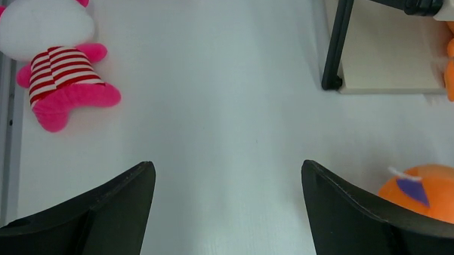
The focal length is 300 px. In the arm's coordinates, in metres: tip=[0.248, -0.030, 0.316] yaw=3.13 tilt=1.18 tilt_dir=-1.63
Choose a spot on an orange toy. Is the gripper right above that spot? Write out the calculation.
Orange toy: at (433, 191)
Spot straight below the gripper: (205, 204)
Gap right in the image: about 0.227 m
Gap up in the image: about 0.005 m
Image right, in the arm's axes = (cos(yaw), sin(yaw)) = (cos(3.13), sin(3.13)) = (-1.000, 0.012)
Image up, in the arm's axes = (-sin(yaw), cos(yaw)) = (-0.012, -1.000)
Move = gap right * image right + gap up * image up = 0.227 * (-1.000, 0.012) + 0.005 * (-0.012, -1.000) = (-0.227, -0.002) m
New position = tip + move = (0.248, -0.030) + (-0.227, -0.002) = (0.021, -0.032) m
Distance to move = sqrt((-0.227)^2 + (-0.002)^2) = 0.227 m
Lined up (within 0.02 m)? 0.227 >= 0.02, so no
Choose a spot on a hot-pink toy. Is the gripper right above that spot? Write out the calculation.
Hot-pink toy: at (51, 62)
Spot straight below the gripper: (205, 204)
Gap right in the image: about -0.211 m
Gap up in the image: about 0.173 m
Image right, in the arm's axes = (cos(yaw), sin(yaw)) = (cos(3.13), sin(3.13)) = (-1.000, 0.012)
Image up, in the arm's axes = (-sin(yaw), cos(yaw)) = (-0.012, -1.000)
Move = gap right * image right + gap up * image up = -0.211 * (-1.000, 0.012) + 0.173 * (-0.012, -1.000) = (0.209, -0.176) m
New position = tip + move = (0.248, -0.030) + (0.209, -0.176) = (0.457, -0.206) m
Distance to move = sqrt(0.209^2 + (-0.176)^2) = 0.273 m
Lined up (within 0.02 m)? 0.273 >= 0.02, so no
